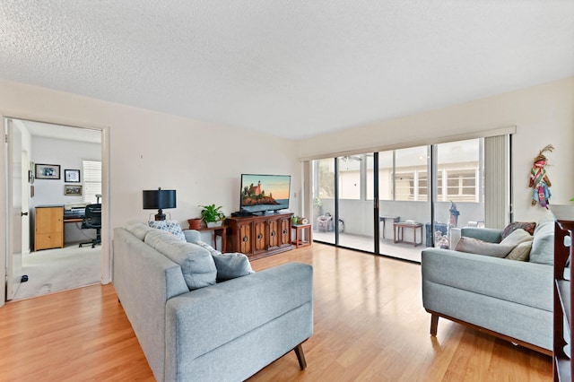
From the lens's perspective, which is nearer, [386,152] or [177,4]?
[177,4]

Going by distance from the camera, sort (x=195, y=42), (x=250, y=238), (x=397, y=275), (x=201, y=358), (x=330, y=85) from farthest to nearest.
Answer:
(x=250, y=238), (x=397, y=275), (x=330, y=85), (x=195, y=42), (x=201, y=358)

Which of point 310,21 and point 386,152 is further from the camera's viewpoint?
point 386,152

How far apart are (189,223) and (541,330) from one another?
12.9 ft

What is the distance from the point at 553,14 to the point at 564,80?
5.12 feet

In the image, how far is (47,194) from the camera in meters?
5.33

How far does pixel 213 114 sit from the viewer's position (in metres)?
3.74

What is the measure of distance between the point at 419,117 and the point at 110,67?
4.00 metres

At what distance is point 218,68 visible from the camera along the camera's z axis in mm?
2322

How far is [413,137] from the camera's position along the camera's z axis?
3.83 meters

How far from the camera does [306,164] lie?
220 inches

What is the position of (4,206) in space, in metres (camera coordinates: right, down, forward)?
(-3.04, 0.17, 2.61)

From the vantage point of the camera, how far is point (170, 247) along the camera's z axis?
156 cm

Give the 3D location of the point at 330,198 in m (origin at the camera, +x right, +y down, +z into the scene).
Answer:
(0.96, 0.17, 5.34)

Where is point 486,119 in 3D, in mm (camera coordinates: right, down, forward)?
(2583, -923, 3139)

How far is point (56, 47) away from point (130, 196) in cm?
192

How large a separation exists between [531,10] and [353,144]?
3055 millimetres

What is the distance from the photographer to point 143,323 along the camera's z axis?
1.56m

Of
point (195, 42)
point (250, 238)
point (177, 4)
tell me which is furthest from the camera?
point (250, 238)

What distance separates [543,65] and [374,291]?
283 centimetres

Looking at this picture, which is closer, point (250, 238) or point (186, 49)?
point (186, 49)

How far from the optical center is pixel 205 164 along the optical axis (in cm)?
418

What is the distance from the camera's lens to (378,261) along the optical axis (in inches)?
158
